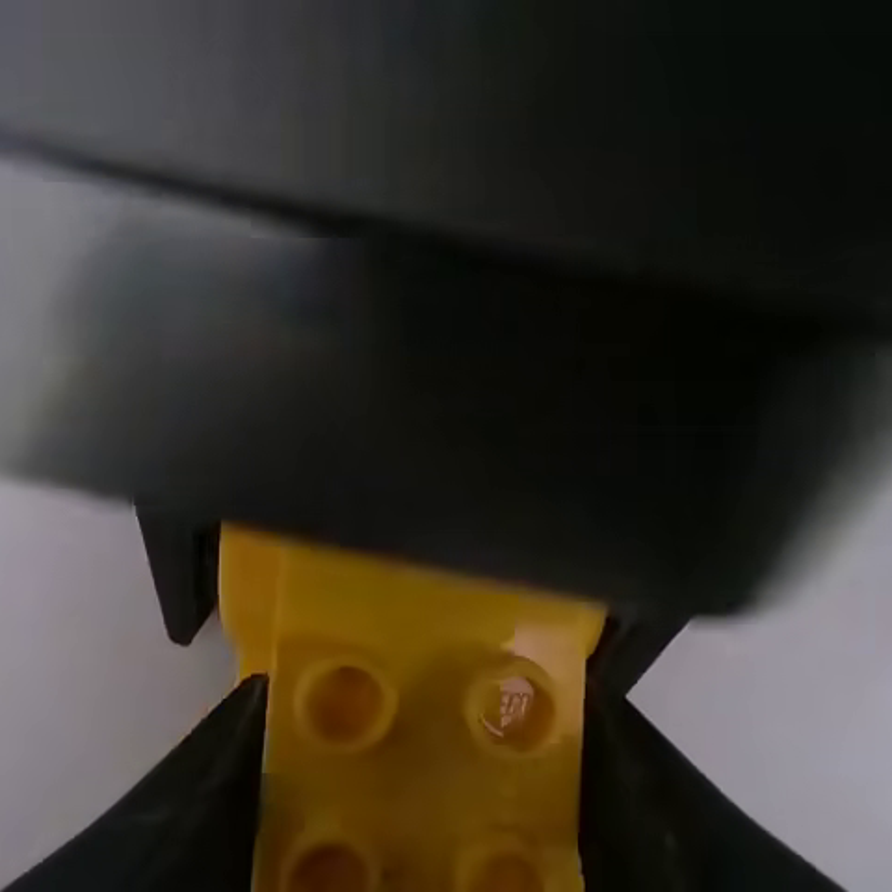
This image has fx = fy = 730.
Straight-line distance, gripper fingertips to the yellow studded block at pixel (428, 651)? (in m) 0.016 metres from the fingertips.
